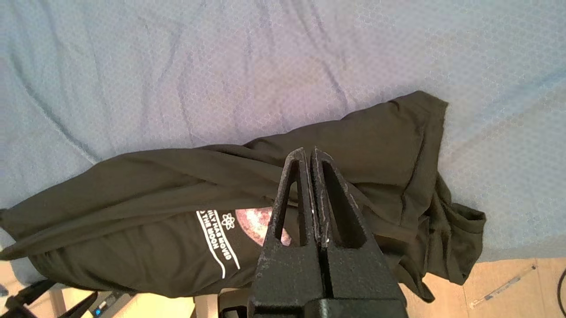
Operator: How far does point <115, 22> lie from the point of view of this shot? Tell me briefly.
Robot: The picture puts point <115, 22> at a depth of 40.7 cm.
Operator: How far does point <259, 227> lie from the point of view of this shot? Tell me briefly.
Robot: The picture puts point <259, 227> at a depth of 38.4 cm.
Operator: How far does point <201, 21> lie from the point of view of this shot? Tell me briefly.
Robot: The picture puts point <201, 21> at a depth of 38.2 cm.
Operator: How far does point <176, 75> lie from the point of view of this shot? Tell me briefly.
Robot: The picture puts point <176, 75> at a depth of 38.7 cm.
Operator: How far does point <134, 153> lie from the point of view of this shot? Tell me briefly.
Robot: The picture puts point <134, 153> at a depth of 40.1 cm.
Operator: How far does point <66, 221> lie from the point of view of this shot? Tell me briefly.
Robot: The picture puts point <66, 221> at a depth of 44.1 cm.
